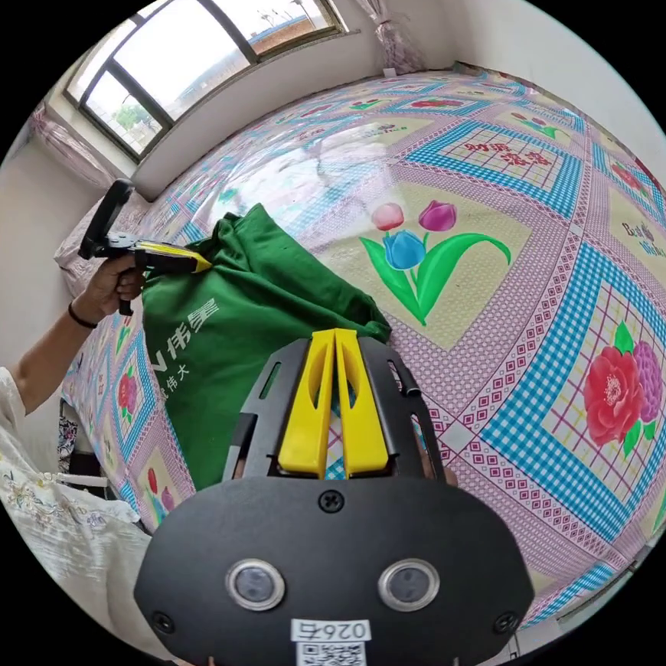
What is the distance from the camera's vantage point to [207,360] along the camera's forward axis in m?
0.249

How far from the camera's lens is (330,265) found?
0.257m

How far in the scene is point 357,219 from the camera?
0.878ft

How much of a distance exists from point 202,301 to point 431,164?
412mm

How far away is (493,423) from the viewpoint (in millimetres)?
134

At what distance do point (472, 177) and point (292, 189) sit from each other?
1.079ft

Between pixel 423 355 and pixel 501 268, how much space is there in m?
0.124

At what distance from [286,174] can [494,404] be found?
568mm

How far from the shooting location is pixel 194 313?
278mm

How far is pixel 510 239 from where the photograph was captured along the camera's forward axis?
0.174m

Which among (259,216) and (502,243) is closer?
(502,243)

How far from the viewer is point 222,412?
22.3 cm

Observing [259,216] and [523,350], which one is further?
[259,216]

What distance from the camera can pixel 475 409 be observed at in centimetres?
14.4

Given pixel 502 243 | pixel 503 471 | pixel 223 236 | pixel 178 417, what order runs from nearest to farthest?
pixel 503 471, pixel 502 243, pixel 178 417, pixel 223 236

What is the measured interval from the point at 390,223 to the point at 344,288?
116 millimetres

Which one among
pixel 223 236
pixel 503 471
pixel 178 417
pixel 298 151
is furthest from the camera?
pixel 298 151

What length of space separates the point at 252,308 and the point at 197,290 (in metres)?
0.133

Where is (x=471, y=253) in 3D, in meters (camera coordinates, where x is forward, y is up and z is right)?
(0.188, 0.084, 0.143)

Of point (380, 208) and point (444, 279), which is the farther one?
point (380, 208)

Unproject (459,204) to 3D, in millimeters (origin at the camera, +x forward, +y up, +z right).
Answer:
(211, 160, 156)

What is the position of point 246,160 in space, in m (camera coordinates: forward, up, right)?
(0.618, 0.646, -0.327)

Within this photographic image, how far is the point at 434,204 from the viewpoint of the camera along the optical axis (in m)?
0.225
